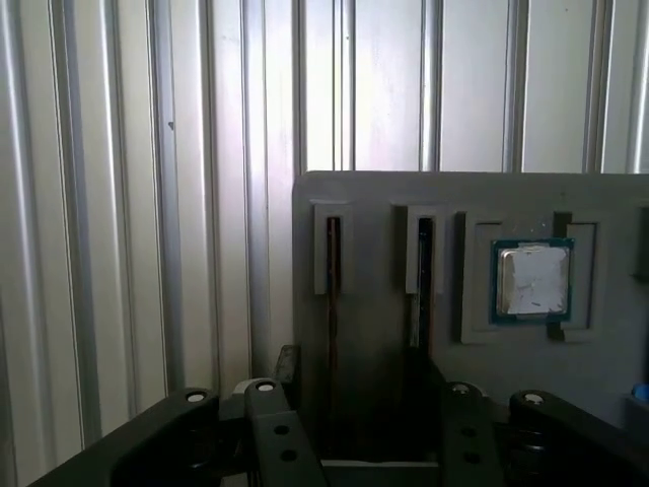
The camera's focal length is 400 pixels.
What's the depth to point (x=137, y=113)?
A) 17.4 cm B) 10.5 cm
Answer:
A
How far from point (x=211, y=277) is point (x=611, y=242)?
A) 18.4 cm B) 12.9 cm C) 9.0 cm
Answer:
A
how far point (x=433, y=324) from point (x=146, y=326)
A) 13.0 cm B) 8.7 cm C) 19.5 cm D) 29.2 cm
Answer:
A
What's the depth to point (x=319, y=288)?
A) 16.0 cm B) 10.3 cm
Answer:
A
